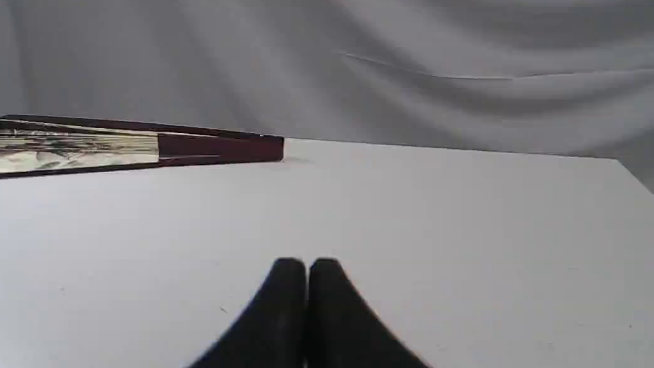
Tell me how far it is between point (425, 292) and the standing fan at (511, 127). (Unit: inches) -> no standing fan in this image
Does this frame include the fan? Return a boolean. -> true
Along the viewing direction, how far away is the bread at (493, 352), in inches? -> bread not found
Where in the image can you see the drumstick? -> can't see any drumstick
